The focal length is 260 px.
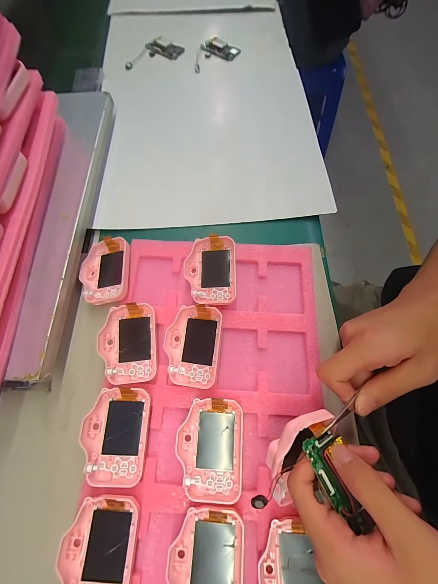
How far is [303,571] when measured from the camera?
0.715 feet

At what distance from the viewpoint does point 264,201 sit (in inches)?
42.78

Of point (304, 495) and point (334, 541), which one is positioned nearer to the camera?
point (334, 541)

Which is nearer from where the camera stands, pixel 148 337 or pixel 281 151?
pixel 148 337

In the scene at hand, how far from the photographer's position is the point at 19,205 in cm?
27.7

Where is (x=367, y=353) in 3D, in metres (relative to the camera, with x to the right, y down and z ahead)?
(0.125, 0.052, 0.220)

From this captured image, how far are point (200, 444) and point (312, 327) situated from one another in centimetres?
17.1

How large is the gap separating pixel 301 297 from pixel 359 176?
4.659 ft

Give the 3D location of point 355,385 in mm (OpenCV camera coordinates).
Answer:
(125, 85, 240)

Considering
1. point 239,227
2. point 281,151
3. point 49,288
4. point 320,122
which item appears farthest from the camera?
point 320,122

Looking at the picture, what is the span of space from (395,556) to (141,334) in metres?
0.260

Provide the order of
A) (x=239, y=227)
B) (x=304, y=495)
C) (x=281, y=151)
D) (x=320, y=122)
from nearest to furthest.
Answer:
(x=304, y=495) → (x=239, y=227) → (x=281, y=151) → (x=320, y=122)

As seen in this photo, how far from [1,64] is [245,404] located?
0.430 m

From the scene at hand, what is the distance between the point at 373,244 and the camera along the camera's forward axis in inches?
46.48

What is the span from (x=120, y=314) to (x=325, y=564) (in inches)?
10.60

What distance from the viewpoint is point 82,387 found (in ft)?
0.961

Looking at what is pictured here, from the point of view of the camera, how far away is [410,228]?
1170 millimetres

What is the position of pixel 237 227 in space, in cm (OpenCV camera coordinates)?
(2.6, -8.9, 36.6)

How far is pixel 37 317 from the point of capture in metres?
0.276

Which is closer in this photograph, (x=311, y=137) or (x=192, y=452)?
(x=192, y=452)

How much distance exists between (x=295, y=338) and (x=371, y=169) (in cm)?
148.9

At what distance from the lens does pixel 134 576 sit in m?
0.222

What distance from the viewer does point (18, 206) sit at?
276mm
